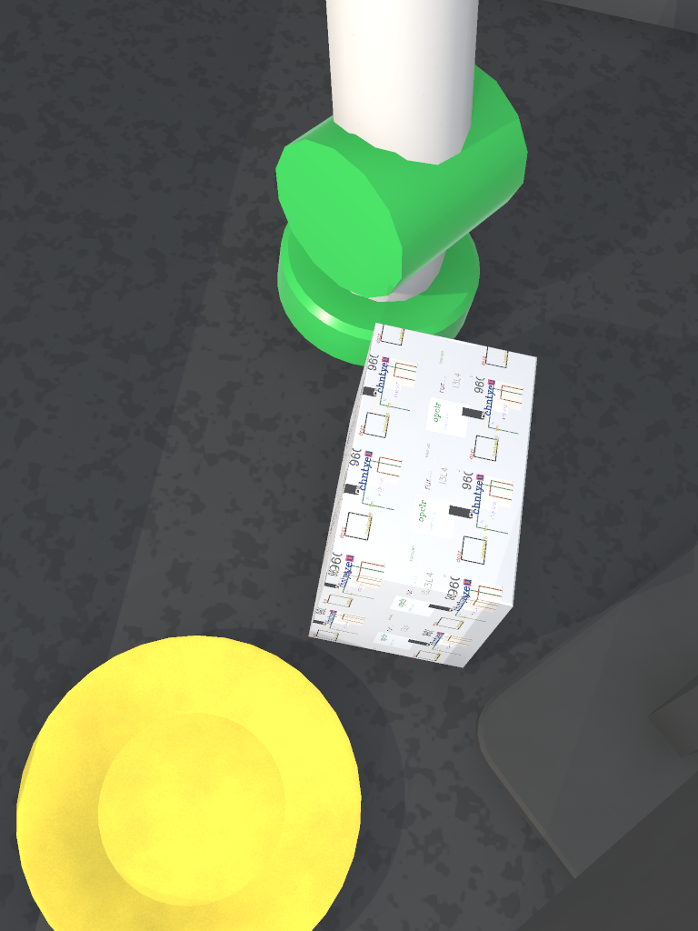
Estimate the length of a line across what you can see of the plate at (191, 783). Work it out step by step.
True span: about 15.3 cm
Endpoints: (21, 783), (359, 783)
Apparent span = 359 - 21 = 338 px
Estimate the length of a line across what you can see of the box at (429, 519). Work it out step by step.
True span: about 16.1 cm
Endpoints: (404, 655), (464, 342)
Apparent span = sqrt((464 - 404)^2 + (655 - 342)^2) = 319 px
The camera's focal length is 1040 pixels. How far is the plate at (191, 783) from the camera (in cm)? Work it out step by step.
Depth = focal length * true span / apparent span = 1040 * 15.3 / 338 = 47.1 cm
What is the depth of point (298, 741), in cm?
49.9
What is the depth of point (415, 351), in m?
0.504
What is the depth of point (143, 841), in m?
0.476
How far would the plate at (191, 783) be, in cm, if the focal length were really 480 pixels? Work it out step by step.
Depth = focal length * true span / apparent span = 480 * 15.3 / 338 = 21.7 cm
